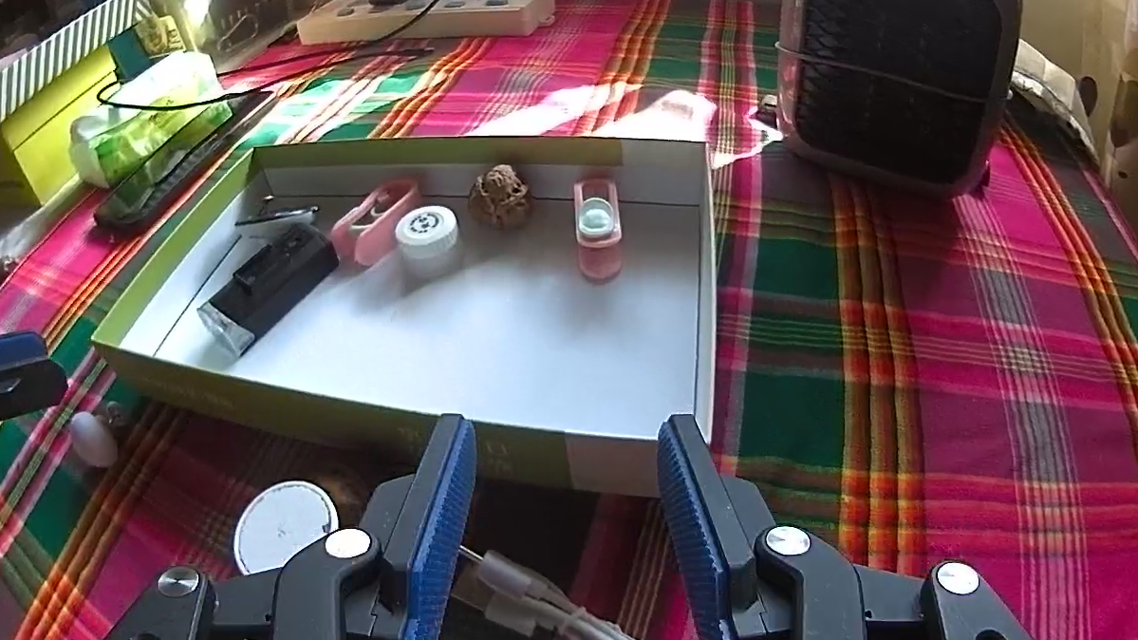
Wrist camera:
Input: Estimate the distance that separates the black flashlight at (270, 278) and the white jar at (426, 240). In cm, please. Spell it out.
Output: seven centimetres
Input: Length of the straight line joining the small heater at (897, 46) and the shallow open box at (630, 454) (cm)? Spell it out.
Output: twenty-one centimetres
